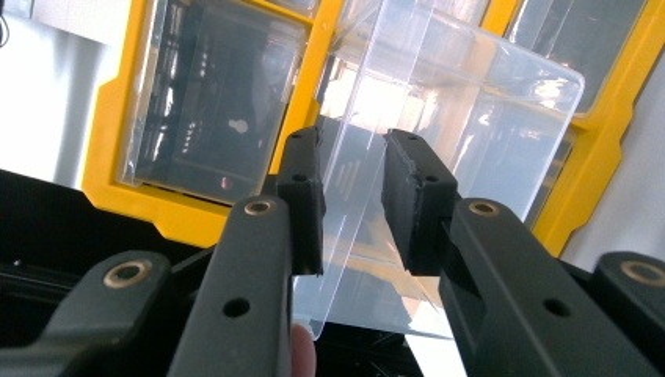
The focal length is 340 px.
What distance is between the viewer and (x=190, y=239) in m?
0.203

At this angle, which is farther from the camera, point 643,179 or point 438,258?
point 643,179

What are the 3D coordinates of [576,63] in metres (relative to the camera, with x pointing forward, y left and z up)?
(0.211, -0.152, 0.078)

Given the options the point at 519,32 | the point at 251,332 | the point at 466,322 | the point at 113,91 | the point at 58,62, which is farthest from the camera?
the point at 58,62

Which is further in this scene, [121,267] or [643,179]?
[643,179]

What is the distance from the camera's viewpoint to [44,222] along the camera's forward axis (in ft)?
3.394

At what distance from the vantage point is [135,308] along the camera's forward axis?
0.055 meters

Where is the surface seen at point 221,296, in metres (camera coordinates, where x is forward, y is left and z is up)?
(0.056, 0.018, -0.018)

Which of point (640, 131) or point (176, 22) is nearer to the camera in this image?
point (176, 22)

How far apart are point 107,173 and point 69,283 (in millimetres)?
1152

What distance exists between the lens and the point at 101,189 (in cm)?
18.8

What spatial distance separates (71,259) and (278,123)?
1.199 m

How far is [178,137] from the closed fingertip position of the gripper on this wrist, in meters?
0.136

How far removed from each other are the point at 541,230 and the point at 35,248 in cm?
134.8

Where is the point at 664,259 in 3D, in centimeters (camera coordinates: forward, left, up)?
(18.3, -17.9, -3.8)

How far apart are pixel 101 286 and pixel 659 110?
0.290 metres

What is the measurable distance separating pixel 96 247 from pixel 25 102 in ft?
1.772

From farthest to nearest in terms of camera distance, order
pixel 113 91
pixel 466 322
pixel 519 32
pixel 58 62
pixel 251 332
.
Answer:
pixel 58 62, pixel 519 32, pixel 113 91, pixel 466 322, pixel 251 332

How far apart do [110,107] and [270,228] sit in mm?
156

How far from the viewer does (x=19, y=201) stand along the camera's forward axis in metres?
1.018

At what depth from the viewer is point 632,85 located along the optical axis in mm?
211

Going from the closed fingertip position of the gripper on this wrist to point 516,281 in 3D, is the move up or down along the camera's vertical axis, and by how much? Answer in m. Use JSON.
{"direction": "down", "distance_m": 0.021}

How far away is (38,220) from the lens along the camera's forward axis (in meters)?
1.031

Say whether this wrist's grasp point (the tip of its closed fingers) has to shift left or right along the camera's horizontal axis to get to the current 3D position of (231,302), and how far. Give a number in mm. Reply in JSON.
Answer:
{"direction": "left", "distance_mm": 21}

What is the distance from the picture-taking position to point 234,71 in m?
0.197

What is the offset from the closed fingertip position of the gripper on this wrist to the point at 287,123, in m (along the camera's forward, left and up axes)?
(0.091, 0.031, 0.033)

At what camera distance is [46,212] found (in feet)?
3.382
